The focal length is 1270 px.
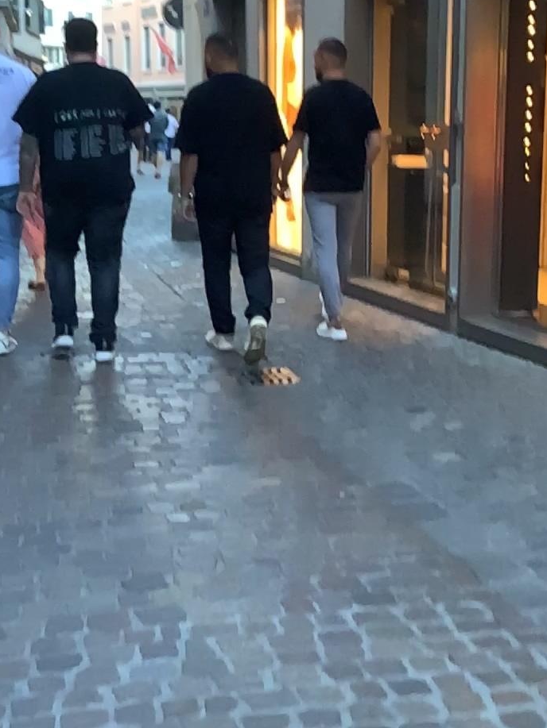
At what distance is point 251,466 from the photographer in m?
4.62

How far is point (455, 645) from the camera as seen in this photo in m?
3.13

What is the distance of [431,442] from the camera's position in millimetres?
4884

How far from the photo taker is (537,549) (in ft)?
12.5

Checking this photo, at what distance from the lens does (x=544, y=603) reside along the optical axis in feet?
11.1

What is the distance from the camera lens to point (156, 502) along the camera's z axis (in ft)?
13.8

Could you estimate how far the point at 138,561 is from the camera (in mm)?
3676

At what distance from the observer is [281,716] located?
2738 mm

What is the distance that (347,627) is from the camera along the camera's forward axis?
3233mm
